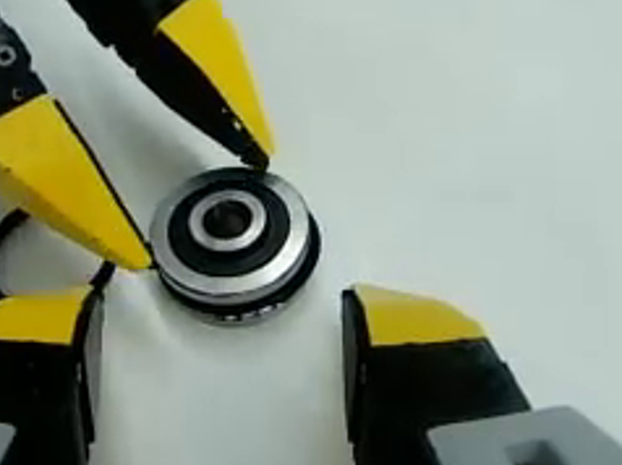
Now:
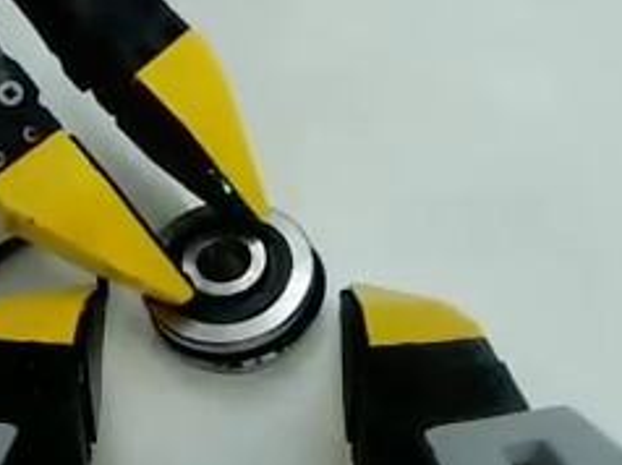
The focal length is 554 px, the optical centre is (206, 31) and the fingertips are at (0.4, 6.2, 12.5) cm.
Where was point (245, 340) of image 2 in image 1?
[244, 293]
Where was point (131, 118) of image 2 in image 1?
[150, 68]
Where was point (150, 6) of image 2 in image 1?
out of view
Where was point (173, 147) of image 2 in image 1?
[188, 91]
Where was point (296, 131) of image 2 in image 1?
[300, 107]
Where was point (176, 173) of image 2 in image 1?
[190, 116]
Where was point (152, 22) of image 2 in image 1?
out of view
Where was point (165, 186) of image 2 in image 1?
[177, 133]
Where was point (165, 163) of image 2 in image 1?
[180, 107]
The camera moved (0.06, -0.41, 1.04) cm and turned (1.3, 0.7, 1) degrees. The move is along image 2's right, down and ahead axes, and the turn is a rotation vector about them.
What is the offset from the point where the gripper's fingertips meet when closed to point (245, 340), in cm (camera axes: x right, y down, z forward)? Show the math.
In image 1: (244, 293)
Lens distortion: too large to triangulate
Depth by eye: about 10.7 cm
Right of the camera: about 0.9 cm
Down from the camera: about 6.7 cm
From the fingertips = (right, down, depth) - fingertips = (0.9, 6.7, 10.7) - (0.4, 6.2, 12.5) = (0.5, 0.5, -1.8) cm
If I closed now, would that point be between the fingertips? yes
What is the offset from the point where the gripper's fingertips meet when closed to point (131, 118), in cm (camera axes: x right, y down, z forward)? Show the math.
In image 1: (150, 68)
Lens distortion: too large to triangulate
Depth by eye: about 13.6 cm
Right of the camera = (x - centre x) * depth / focal length = (131 - 206) * 13.6 / 554 = -1.8 cm
Down from the camera = (y - centre y) * depth / focal length = (118 - 31) * 13.6 / 554 = 2.1 cm
From the fingertips = (right, down, depth) - fingertips = (-1.8, 2.1, 13.6) - (0.4, 6.2, 12.5) = (-2.2, -4.1, 1.1) cm
If I closed now, would that point be between the fingertips? no
